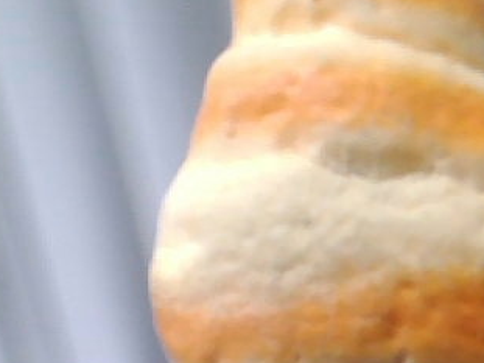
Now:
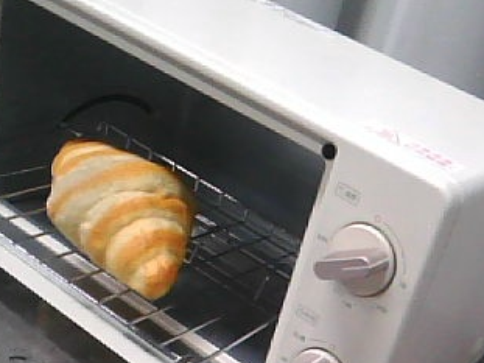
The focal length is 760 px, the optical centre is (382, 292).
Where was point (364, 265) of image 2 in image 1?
out of view
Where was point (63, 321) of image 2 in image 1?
out of view
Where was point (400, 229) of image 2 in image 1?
out of view
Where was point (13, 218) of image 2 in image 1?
out of view
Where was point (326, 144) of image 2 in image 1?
out of view
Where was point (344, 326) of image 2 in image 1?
out of view
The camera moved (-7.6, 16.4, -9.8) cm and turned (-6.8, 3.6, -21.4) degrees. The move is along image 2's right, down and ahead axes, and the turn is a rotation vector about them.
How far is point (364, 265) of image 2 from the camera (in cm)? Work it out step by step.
Match in image 1: out of view, so can't triangulate
Estimated depth: about 35.3 cm
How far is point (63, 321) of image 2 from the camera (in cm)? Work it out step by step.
Match in image 1: out of view, so can't triangulate
Estimated depth: about 50.2 cm
